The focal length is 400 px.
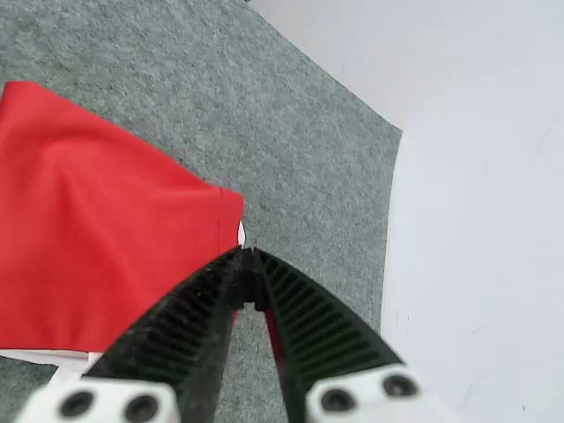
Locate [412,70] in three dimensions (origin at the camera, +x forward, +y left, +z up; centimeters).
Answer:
(59.9, -20.2, 20.2)

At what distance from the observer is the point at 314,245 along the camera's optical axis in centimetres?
42.1

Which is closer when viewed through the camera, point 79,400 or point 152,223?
point 79,400

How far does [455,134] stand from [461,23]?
18.0cm

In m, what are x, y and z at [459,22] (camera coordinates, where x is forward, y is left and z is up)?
(0.573, -0.260, 0.261)

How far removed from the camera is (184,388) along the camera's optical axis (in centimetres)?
7.9

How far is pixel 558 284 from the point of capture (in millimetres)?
380

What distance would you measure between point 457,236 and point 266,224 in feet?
0.764

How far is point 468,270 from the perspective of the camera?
442mm

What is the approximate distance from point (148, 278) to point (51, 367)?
8.2cm

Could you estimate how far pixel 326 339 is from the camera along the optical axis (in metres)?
0.092

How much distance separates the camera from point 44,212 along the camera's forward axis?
0.220 meters

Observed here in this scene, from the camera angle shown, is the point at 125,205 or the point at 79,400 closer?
the point at 79,400

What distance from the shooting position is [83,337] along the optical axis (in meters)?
0.225

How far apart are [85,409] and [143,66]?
29.8cm

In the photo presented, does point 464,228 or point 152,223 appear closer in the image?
point 152,223

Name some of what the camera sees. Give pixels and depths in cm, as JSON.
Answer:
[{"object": "red shirt", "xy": [98, 221], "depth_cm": 23.7}]

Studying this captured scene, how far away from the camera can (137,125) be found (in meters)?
0.310
